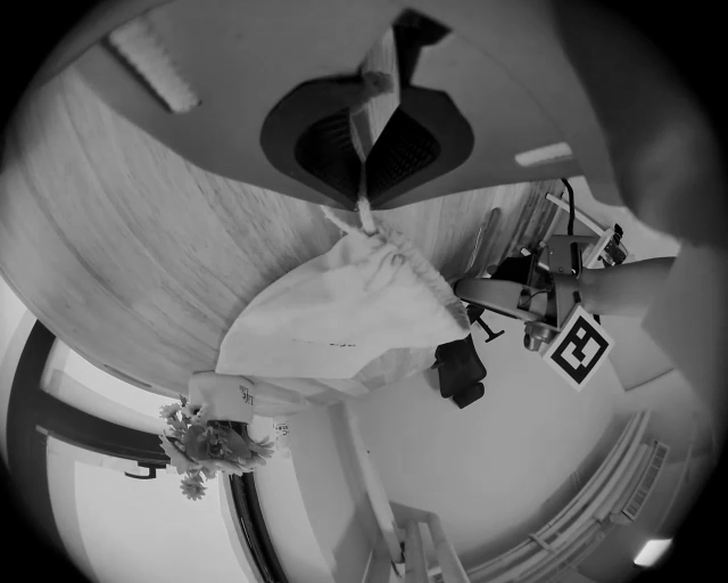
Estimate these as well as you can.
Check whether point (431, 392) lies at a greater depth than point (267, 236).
Yes
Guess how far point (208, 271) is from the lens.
10.4 cm
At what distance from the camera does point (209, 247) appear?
9.3 cm
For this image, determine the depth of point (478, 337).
174.6 cm
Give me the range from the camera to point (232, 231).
9.2 cm
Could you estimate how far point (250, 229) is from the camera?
9.6 cm
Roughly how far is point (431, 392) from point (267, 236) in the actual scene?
194.0 cm
